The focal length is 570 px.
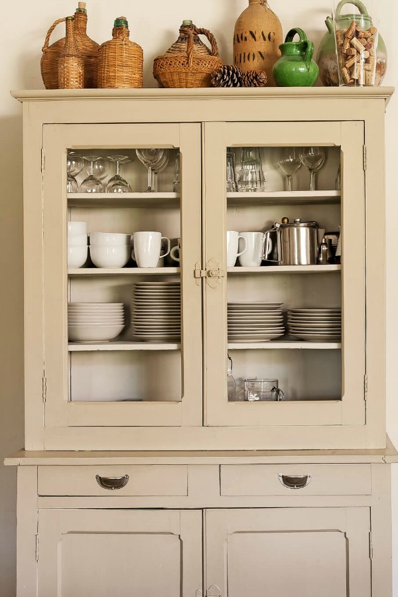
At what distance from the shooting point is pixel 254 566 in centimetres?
169

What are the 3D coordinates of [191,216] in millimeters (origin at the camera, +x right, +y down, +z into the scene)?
(-23, -251, 1735)

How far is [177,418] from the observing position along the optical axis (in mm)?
1735

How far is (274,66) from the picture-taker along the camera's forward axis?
1.82 metres

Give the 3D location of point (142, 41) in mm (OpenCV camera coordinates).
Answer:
(-211, -955, 2107)

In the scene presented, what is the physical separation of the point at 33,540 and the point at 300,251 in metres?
1.21

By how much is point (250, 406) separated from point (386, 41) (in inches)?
55.8

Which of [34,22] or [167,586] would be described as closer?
[167,586]

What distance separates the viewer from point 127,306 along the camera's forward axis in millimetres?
1910

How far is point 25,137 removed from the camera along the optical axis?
173 cm

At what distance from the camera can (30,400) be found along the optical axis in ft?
5.69

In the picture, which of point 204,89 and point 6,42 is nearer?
point 204,89

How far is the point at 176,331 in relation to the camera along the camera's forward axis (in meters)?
1.78

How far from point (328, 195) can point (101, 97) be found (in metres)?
0.76

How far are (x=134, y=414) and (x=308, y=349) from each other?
582mm

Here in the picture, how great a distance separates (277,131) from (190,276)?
0.52 metres

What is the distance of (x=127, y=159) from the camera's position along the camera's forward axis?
72.5 inches

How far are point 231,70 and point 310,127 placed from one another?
31 cm

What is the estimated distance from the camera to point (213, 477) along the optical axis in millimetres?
1702

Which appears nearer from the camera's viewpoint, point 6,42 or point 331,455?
point 331,455

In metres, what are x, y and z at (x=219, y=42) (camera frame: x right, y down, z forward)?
(0.08, -0.95, 2.09)
